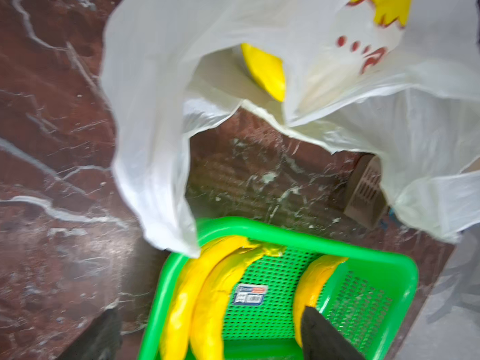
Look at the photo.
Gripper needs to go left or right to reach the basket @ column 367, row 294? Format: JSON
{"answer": "right"}
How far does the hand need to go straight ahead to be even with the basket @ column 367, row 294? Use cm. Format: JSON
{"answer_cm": 19.6}
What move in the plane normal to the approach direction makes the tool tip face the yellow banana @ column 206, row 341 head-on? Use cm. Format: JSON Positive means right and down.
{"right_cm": -0.2, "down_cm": 17.1}
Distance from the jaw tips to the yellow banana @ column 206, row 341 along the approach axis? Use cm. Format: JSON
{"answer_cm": 9.7}
